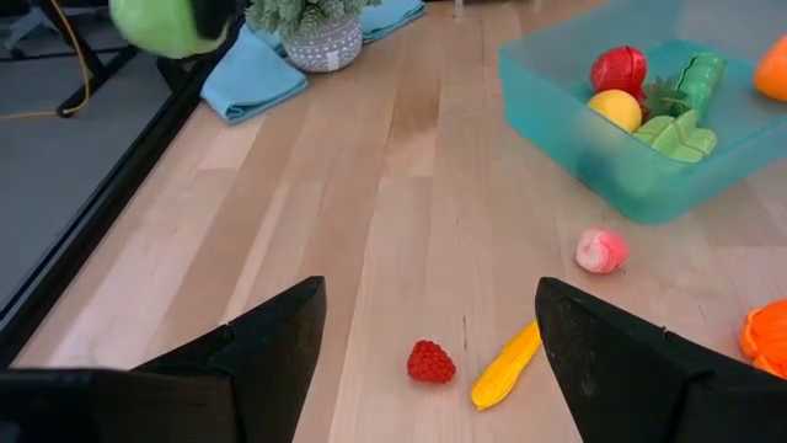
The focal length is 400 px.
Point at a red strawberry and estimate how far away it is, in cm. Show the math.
Pixel: (429, 362)
Opposite edges: (407, 361), (453, 361)
Apparent span = 453 - 407 = 46 px
Actual span ~ 2.5 cm
Depth = focal length * actual span / apparent span = 400 * 2.5 / 46 = 21.7 cm
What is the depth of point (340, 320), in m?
0.260
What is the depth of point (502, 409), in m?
0.211
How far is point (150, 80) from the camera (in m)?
2.315
